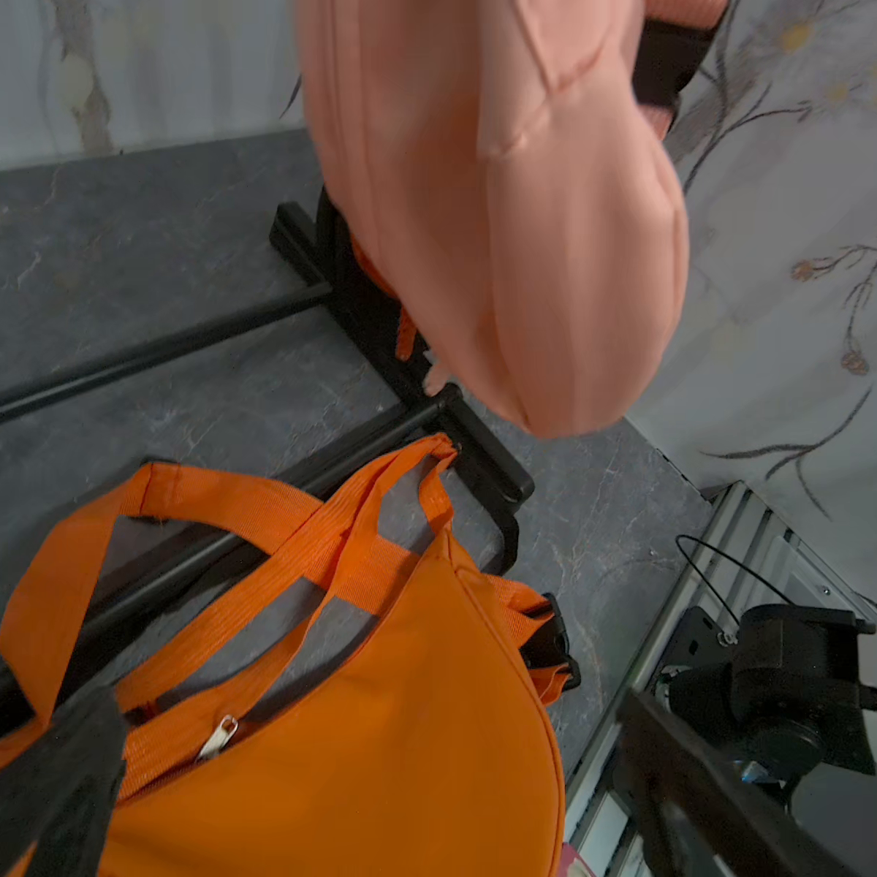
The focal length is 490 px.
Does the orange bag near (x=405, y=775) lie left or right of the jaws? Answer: right
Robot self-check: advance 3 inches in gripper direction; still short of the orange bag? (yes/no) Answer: Yes
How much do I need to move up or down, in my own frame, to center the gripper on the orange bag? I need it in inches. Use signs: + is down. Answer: 8.4
